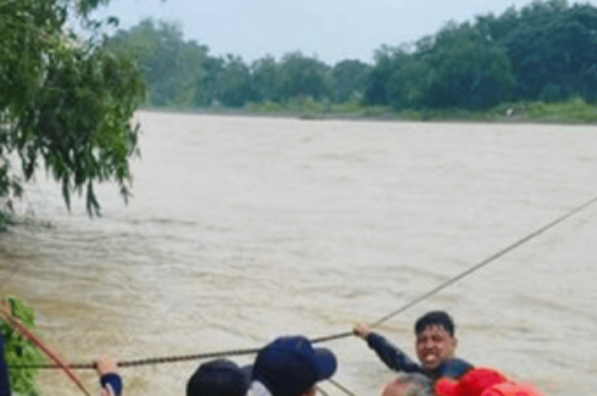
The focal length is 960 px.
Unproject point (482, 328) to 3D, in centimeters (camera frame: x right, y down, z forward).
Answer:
(215, 153, 1110)

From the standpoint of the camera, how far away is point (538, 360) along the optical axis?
9658mm

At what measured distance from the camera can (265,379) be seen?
3916 millimetres

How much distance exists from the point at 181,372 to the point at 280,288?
4.48 meters

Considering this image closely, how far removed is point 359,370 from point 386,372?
0.88 ft

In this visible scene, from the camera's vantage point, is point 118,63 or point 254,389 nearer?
point 254,389

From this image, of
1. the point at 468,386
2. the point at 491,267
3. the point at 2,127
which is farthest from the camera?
the point at 491,267

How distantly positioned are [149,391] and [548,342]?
15.3 ft

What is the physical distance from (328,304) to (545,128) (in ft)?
179

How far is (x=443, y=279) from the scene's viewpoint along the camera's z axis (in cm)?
1395

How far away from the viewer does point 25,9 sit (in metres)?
10.2

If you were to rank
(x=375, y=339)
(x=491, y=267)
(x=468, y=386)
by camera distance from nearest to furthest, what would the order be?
(x=468, y=386)
(x=375, y=339)
(x=491, y=267)

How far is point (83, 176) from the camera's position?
488 inches

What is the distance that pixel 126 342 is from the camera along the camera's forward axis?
980 centimetres

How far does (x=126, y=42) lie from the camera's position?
1263 centimetres

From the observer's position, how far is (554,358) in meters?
9.72

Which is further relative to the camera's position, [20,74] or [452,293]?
[452,293]

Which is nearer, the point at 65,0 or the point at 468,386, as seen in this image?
the point at 468,386

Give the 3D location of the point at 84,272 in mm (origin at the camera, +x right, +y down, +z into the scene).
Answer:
(-2911, 1026, 13416)

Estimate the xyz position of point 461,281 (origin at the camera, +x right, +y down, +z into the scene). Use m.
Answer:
(2.38, 1.21, 13.90)

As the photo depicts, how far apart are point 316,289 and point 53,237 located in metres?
5.72

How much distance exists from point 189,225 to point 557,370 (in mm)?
11409

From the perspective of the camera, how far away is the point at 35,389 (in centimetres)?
731
